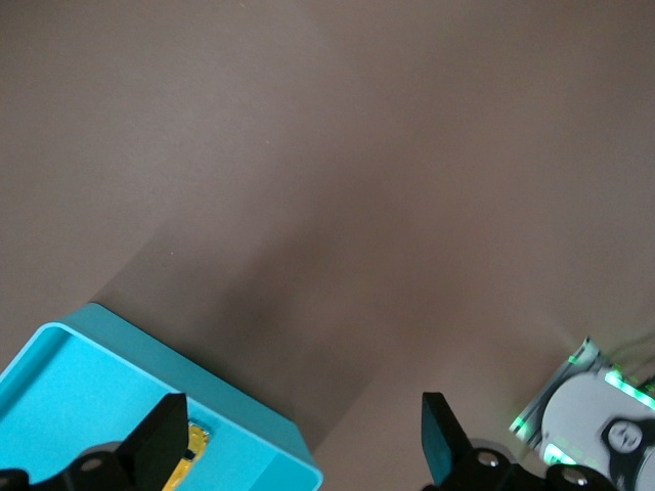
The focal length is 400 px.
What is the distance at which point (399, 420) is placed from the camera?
565 millimetres

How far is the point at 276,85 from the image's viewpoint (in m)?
0.45

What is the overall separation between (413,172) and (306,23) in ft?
0.71

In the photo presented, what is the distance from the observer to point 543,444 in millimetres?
634

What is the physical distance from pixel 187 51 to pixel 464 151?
1.169 feet

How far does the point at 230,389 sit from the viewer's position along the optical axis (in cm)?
47.2

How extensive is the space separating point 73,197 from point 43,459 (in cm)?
29.1

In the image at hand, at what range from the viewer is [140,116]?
416 mm

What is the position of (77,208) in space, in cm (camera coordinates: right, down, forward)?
(-26.6, -4.4, 41.3)

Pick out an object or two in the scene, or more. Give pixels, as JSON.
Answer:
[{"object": "car", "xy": [192, 450]}]

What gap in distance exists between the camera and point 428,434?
138 mm

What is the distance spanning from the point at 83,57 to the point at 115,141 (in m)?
0.08

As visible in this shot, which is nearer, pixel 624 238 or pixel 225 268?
pixel 225 268

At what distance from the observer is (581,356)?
0.64 m

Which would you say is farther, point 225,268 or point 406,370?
point 406,370

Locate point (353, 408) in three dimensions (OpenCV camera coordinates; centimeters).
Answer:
(3.1, 21.7, 54.1)

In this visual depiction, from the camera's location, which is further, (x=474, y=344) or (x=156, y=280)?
(x=474, y=344)

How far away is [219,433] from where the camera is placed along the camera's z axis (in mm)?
486
